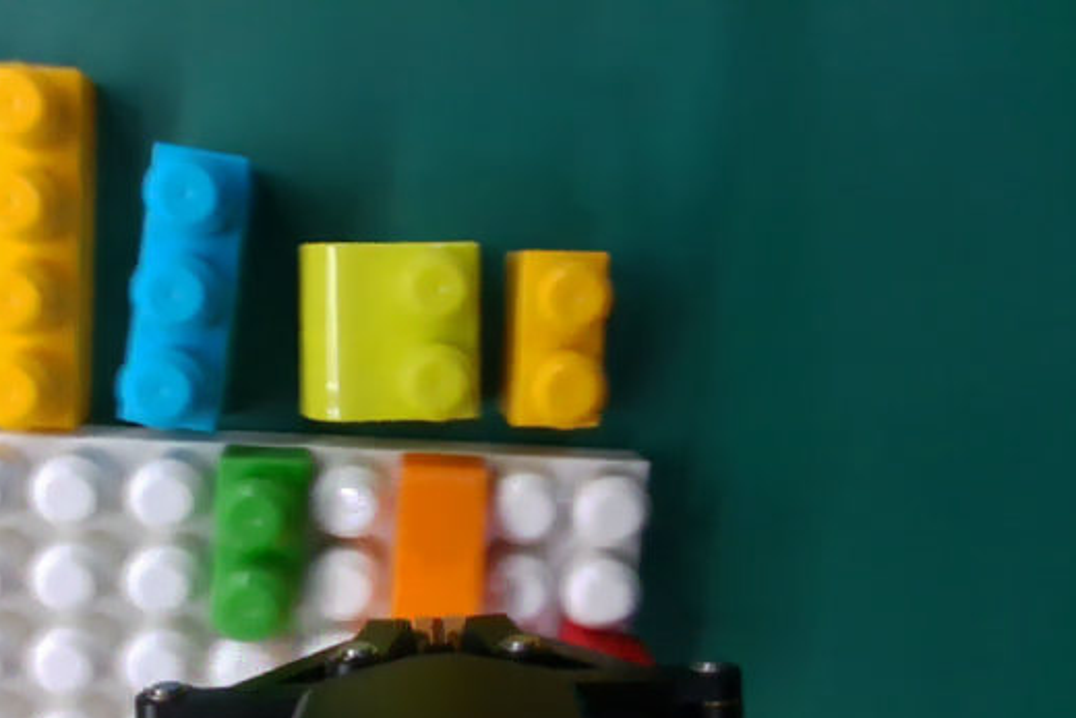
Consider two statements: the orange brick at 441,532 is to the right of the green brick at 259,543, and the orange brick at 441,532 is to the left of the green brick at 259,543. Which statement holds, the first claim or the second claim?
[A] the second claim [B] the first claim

[B] the first claim

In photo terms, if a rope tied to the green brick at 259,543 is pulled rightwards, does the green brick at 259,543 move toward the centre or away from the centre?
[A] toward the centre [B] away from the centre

[A] toward the centre

